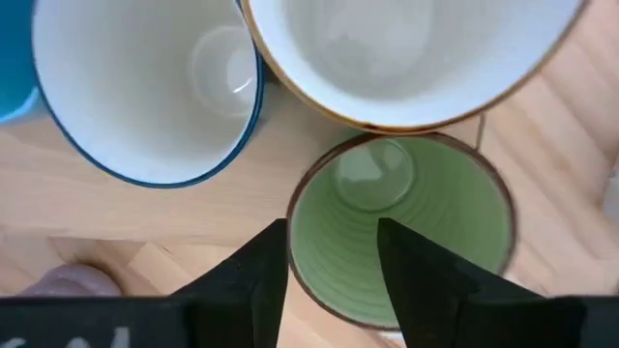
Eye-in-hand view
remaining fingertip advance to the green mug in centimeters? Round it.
approx. 10 cm

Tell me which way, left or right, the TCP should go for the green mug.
right

